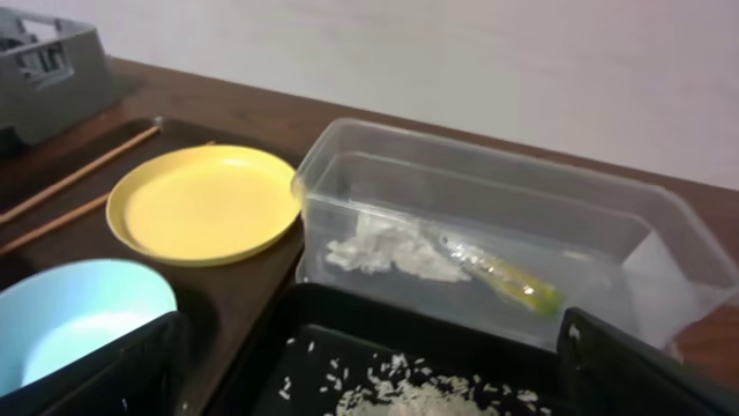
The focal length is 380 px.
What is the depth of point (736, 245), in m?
0.45
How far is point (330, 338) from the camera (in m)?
0.29
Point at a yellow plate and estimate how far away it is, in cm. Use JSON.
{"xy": [203, 206], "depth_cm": 38.4}
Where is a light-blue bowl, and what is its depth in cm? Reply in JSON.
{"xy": [81, 304], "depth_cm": 26.2}
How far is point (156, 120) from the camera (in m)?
0.49
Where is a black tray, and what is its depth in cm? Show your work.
Pixel: (355, 328)
Opposite edges: (243, 348), (539, 348)
Size in the image = 539 - 243 = 296 px
Physical size: about 20.6 cm
Depth = focal length * physical size / size in the image = 380 * 20.6 / 296 = 26.4 cm
